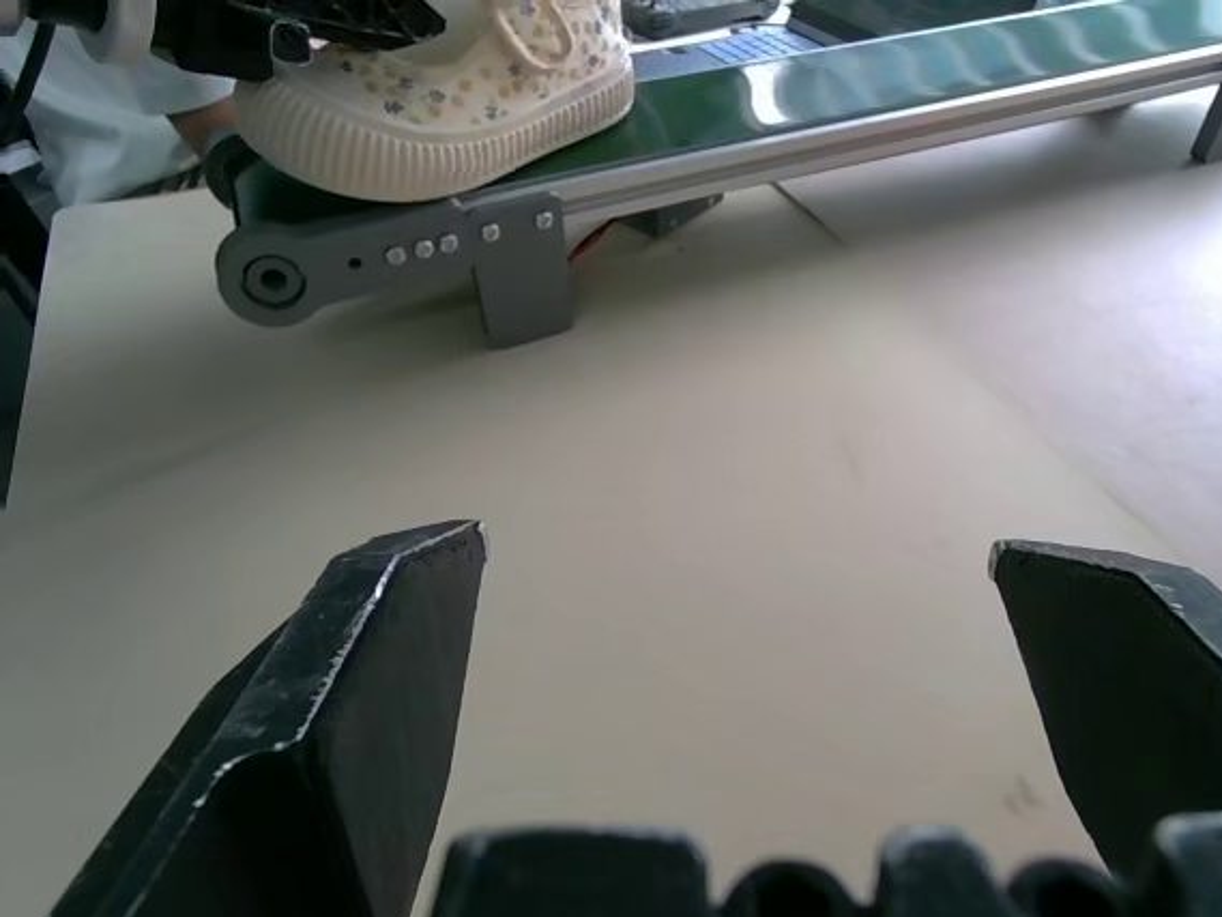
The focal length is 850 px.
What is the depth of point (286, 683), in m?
0.063
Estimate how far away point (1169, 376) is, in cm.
34.8
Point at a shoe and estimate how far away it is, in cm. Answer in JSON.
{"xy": [432, 119], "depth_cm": 30.3}
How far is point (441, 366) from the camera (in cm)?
36.0
